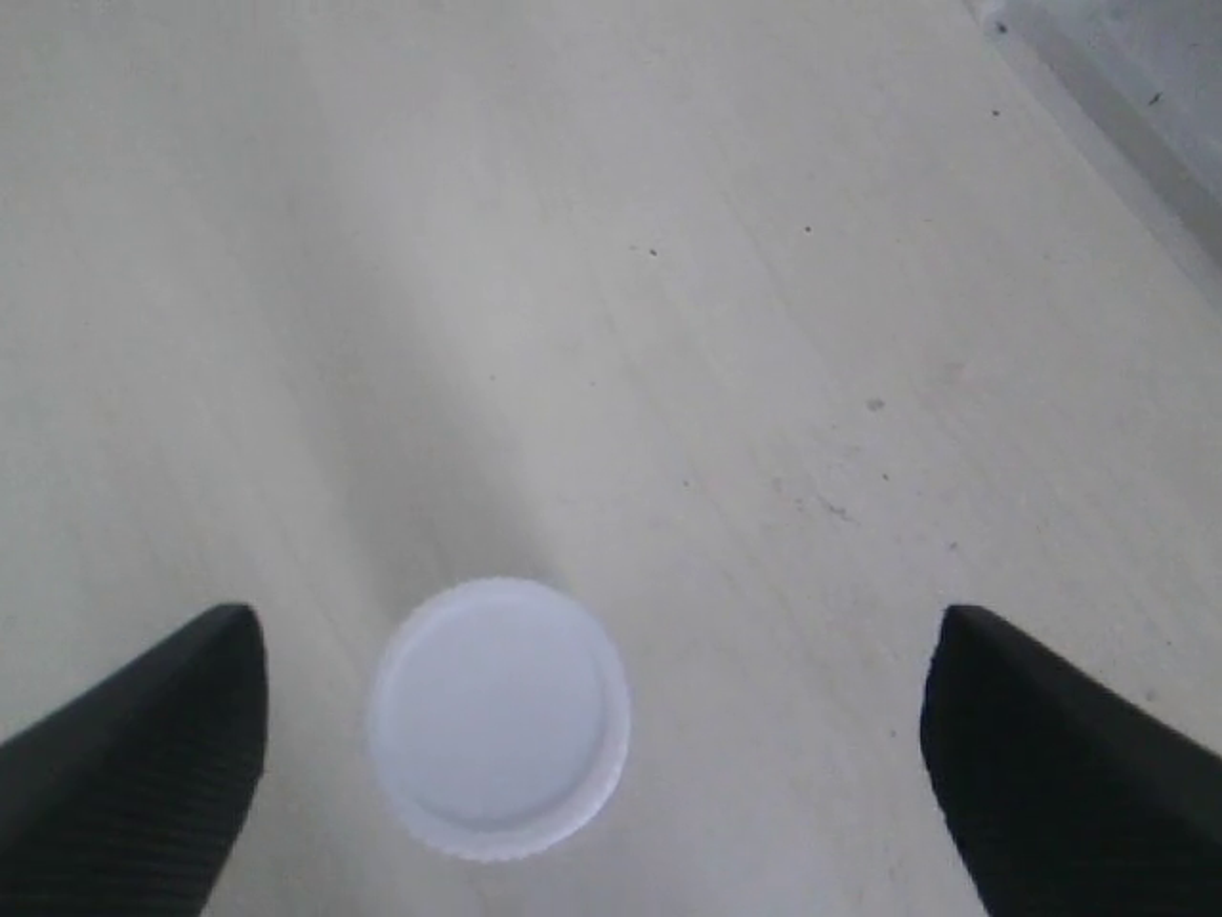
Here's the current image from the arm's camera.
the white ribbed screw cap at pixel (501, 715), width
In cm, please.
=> 4 cm.
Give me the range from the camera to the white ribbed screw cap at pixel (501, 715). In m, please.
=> 0.12 m.
